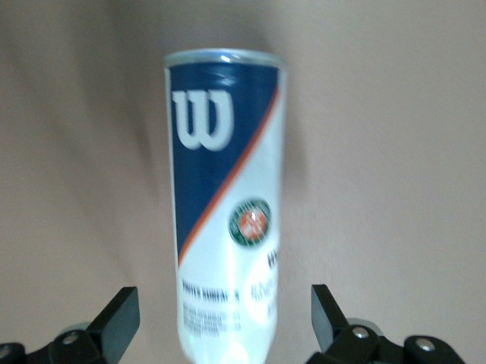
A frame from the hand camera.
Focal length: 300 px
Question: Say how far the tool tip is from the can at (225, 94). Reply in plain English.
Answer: The separation between the fingertips and the can measures 105 mm.

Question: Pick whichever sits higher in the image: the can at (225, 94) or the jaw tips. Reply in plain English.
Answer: In the image, the can at (225, 94) appears higher than the jaw tips.

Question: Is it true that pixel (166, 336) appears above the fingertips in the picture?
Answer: No.

